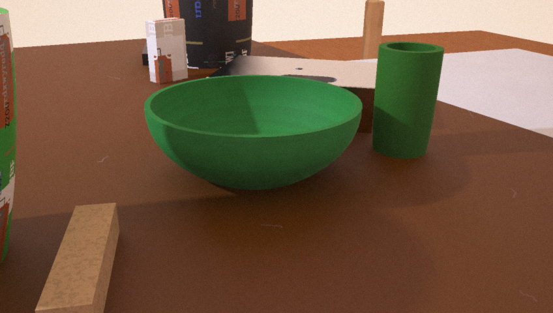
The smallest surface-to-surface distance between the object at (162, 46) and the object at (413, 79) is 0.210 meters.
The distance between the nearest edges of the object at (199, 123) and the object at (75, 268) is 0.036 meters.
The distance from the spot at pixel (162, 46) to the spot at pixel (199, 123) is 0.156 meters.
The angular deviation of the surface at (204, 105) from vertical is 25°.
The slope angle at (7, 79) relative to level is 83°.
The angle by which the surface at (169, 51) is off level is 90°.
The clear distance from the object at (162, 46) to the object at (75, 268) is 0.243 meters.
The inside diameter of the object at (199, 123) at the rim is 0.106 meters.
